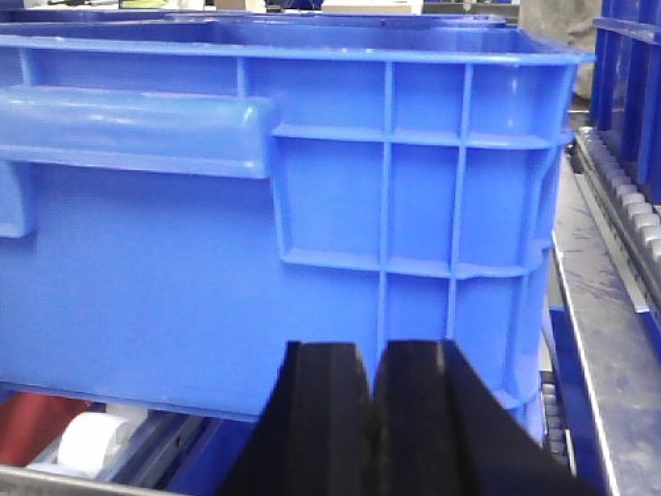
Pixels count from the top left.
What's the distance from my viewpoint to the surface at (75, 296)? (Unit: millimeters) 286 millimeters
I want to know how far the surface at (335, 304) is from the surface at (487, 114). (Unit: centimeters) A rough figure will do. 9 centimeters
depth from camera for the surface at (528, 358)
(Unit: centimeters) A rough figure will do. 28 centimeters
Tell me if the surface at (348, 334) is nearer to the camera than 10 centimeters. no
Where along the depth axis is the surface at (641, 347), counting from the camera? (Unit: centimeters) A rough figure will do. 33 centimeters
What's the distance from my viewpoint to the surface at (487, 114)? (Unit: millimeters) 220 millimeters
